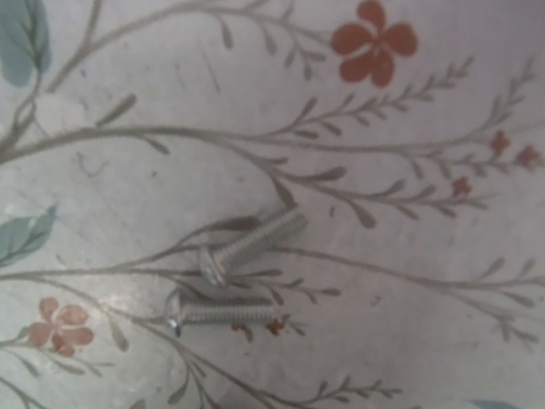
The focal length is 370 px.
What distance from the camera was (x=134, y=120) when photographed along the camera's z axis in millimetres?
73

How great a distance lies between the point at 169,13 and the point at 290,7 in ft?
0.07

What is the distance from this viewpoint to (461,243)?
8.5 centimetres

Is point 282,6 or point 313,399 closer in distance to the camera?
point 282,6

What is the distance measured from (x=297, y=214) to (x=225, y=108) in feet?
0.08

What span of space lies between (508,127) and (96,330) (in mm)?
99

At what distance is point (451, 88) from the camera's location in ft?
0.25

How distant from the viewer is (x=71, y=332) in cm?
8.4

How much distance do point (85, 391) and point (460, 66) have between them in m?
0.11

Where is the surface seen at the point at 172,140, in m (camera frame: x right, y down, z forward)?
(-0.021, -0.012, 0.075)

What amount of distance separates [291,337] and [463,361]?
0.140 ft

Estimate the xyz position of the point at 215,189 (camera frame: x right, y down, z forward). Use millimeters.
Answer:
(-13, -3, 78)

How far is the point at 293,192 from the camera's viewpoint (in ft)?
0.26

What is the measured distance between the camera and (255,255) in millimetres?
82

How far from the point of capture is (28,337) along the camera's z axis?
8.4 centimetres

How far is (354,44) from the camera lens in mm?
73

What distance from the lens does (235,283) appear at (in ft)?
0.28

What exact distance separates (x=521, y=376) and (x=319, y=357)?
0.05 metres

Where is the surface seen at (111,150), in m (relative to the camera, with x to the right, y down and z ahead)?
(-0.034, -0.010, 0.074)
